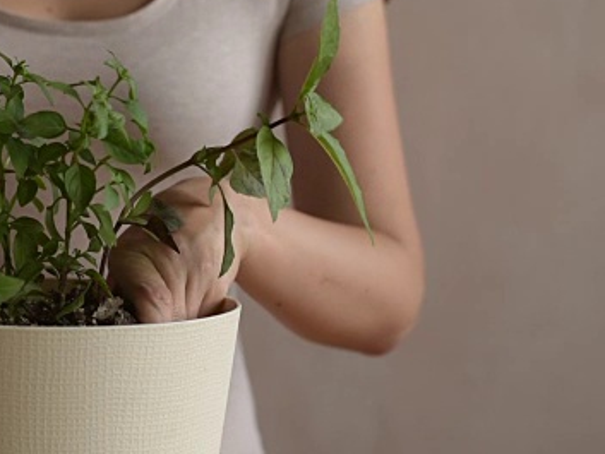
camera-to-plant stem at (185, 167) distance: 1.45 metres
